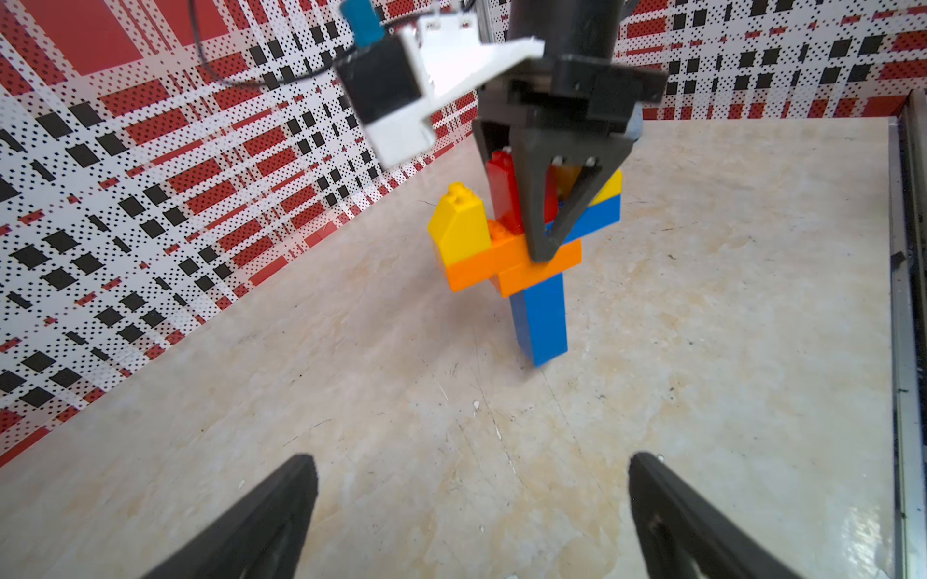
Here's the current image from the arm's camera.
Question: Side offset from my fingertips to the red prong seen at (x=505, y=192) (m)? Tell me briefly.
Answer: It's 0.023 metres right.

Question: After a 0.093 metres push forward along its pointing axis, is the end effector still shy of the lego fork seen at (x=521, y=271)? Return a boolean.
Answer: True

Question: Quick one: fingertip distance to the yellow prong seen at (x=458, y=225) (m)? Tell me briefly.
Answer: 0.124 metres away.

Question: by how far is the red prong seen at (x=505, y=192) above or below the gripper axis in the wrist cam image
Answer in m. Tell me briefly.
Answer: It's 0.045 metres up.

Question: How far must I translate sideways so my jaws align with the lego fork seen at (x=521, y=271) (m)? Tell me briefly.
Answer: From here, 0.035 metres right.

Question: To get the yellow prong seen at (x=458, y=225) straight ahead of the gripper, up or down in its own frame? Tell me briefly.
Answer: Move the gripper up.

